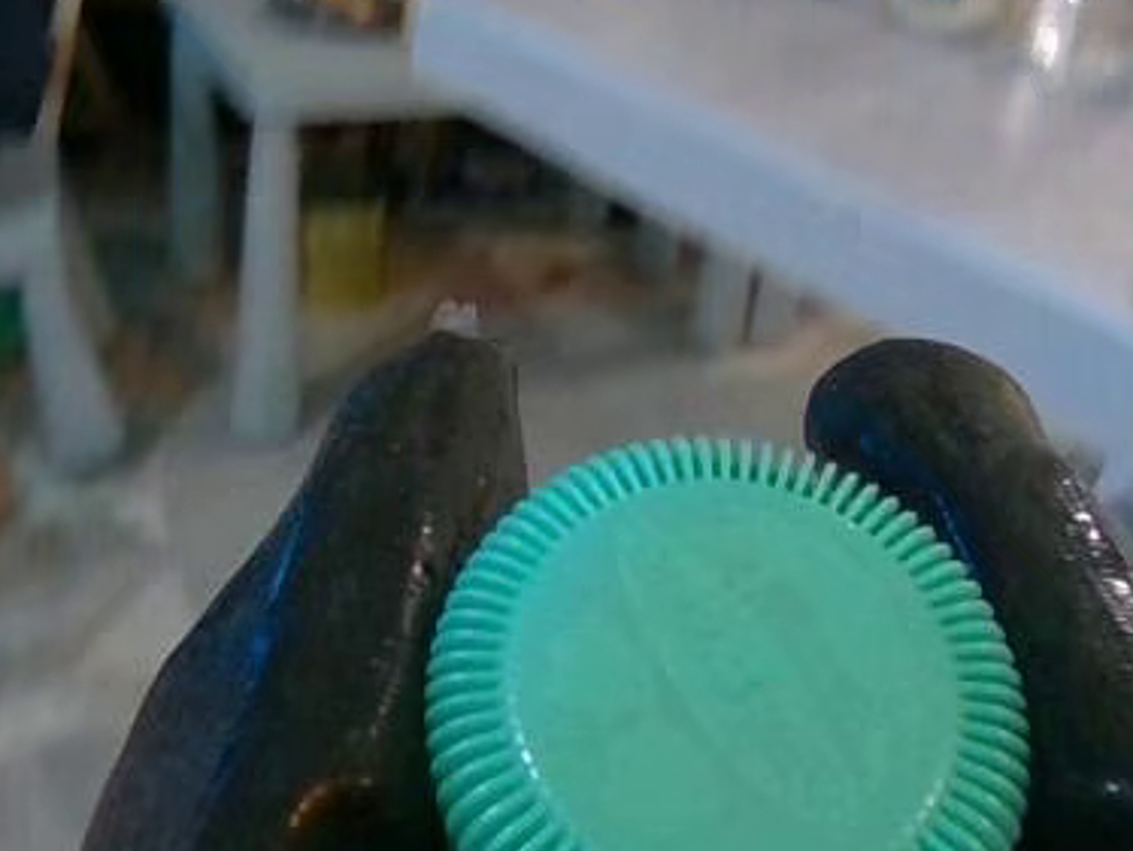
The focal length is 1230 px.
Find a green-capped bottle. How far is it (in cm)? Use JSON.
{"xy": [728, 743], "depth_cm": 6.2}
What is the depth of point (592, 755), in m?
0.061
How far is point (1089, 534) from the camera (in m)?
0.070
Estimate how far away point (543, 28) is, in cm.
47.8
